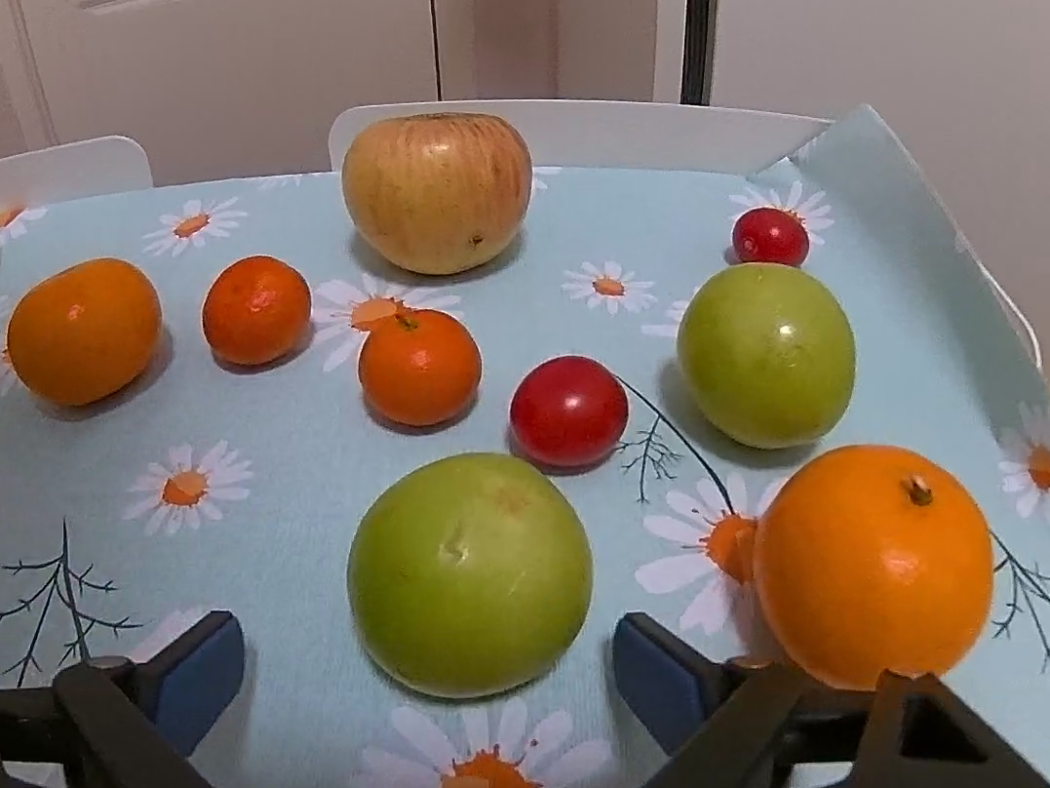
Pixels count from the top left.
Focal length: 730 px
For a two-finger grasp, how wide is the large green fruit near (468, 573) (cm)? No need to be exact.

5

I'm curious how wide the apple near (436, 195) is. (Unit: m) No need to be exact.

0.07

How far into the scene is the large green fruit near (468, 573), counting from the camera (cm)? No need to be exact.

14

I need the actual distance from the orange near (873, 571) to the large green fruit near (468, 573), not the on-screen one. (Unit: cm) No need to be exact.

8

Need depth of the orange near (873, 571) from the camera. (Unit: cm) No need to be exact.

13

